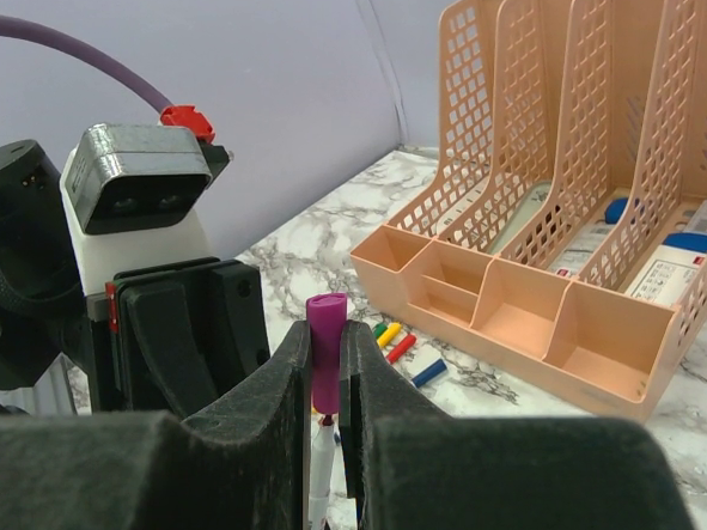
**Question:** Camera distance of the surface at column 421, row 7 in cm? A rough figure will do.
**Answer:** 74 centimetres

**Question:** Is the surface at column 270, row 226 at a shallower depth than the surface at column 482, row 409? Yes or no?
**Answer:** No

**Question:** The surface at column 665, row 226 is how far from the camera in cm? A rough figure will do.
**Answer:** 53 centimetres

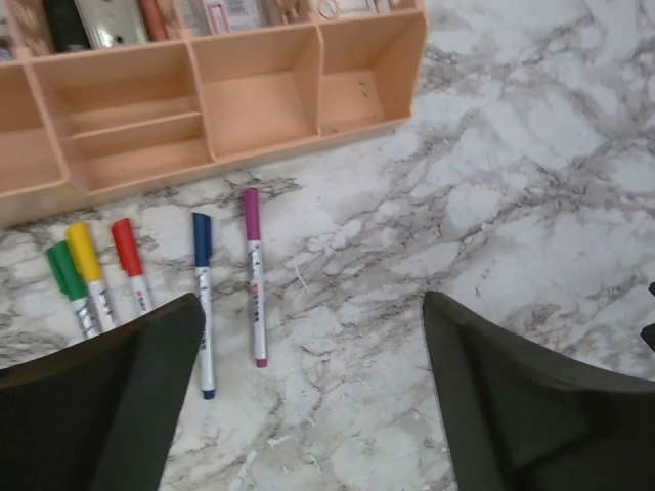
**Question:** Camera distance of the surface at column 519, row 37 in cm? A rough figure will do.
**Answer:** 42 centimetres

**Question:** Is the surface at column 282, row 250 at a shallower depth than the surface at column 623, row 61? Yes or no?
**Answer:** Yes

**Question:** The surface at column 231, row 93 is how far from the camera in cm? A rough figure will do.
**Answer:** 29 centimetres

